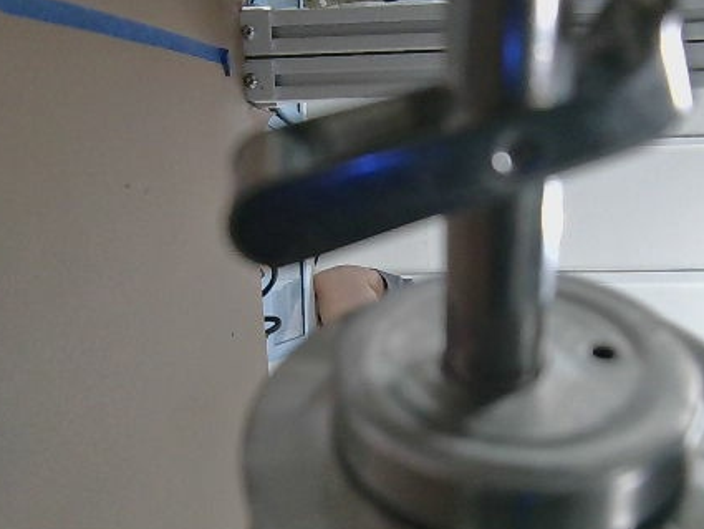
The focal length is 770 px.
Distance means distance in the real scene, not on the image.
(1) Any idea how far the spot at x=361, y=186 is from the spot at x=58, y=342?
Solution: 24 cm
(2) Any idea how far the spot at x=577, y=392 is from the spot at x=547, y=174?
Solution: 4 cm
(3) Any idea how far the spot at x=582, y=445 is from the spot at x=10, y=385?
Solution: 23 cm
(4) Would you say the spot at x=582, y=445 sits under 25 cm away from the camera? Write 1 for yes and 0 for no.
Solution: 1
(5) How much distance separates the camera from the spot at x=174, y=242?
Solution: The camera is 44 cm from the spot at x=174, y=242.
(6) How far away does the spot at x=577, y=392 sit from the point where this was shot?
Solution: It's 12 cm away.
